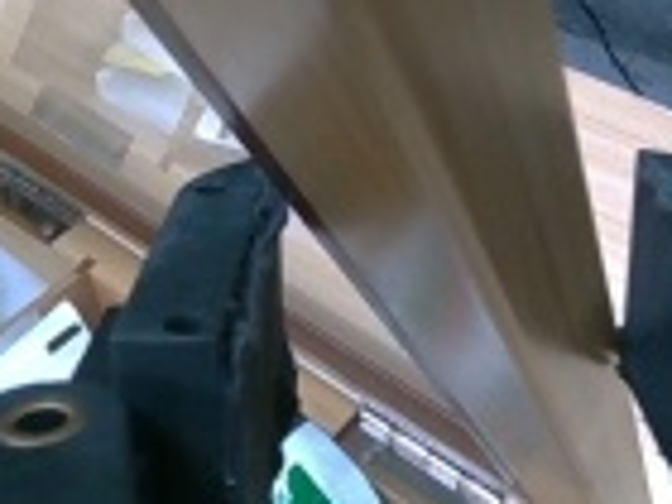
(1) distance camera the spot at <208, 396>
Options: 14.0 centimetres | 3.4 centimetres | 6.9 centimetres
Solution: 6.9 centimetres
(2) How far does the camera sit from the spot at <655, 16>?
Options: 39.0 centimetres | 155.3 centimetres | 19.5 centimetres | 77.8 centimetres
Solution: 155.3 centimetres
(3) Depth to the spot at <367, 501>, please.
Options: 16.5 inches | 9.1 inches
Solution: 9.1 inches
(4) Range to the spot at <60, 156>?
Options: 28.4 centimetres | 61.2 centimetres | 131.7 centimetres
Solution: 28.4 centimetres
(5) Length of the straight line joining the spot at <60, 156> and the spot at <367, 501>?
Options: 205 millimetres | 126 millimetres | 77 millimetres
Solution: 126 millimetres
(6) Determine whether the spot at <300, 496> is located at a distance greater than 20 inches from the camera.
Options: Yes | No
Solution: No
